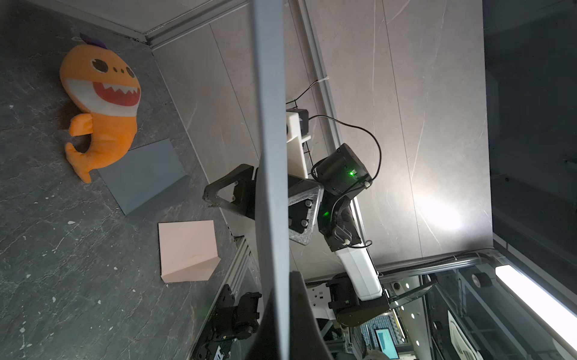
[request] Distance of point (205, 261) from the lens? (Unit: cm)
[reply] approximately 59.7 centimetres
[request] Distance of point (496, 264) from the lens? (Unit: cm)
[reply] approximately 69.7 centimetres
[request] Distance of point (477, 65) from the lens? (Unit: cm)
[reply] approximately 58.7 centimetres
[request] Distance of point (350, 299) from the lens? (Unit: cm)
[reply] approximately 45.9 centimetres
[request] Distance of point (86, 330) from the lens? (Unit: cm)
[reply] approximately 30.7 centimetres
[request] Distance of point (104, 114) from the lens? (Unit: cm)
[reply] approximately 36.6 centimetres
